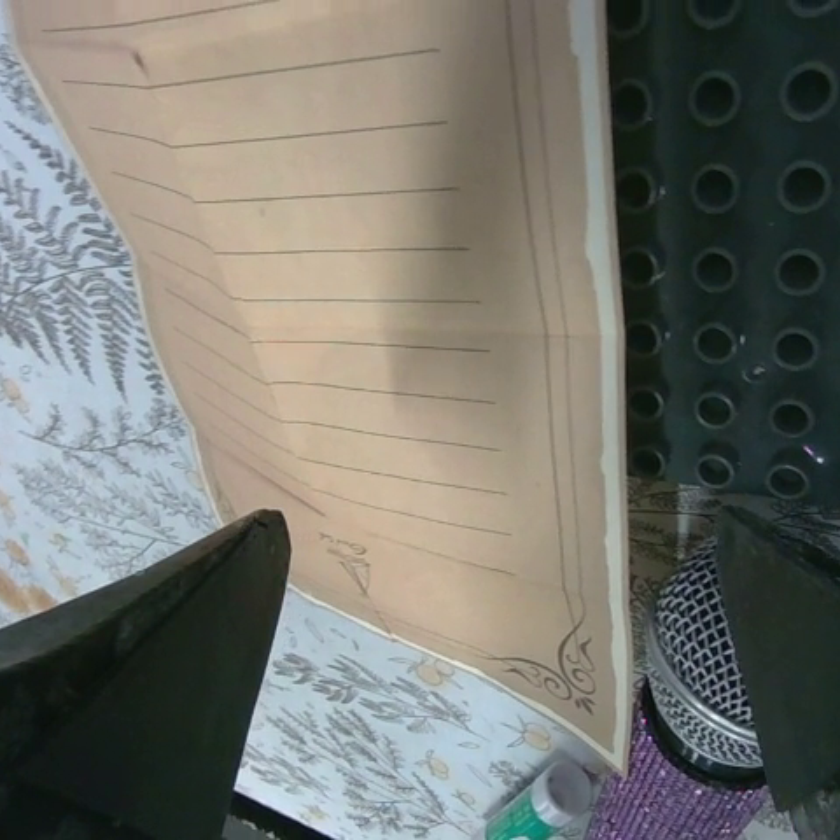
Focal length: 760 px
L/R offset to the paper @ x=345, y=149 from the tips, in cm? left 3.0
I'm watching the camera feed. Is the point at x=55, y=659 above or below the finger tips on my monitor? below
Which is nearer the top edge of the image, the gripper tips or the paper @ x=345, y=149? the paper @ x=345, y=149
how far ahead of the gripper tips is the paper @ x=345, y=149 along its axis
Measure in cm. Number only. 5.3
